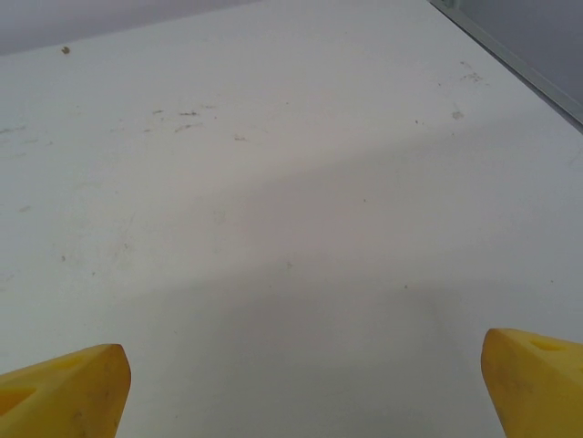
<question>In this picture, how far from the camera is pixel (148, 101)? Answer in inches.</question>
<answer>Approx. 10.9 in</answer>
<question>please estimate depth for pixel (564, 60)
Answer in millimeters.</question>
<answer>Approx. 278 mm</answer>
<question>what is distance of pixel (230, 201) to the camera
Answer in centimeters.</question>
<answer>Approx. 20.5 cm</answer>
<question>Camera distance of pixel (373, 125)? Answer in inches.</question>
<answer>Approx. 9.2 in</answer>
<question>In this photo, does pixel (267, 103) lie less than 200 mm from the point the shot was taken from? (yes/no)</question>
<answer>No</answer>
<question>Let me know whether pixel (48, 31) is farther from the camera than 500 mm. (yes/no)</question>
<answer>No</answer>
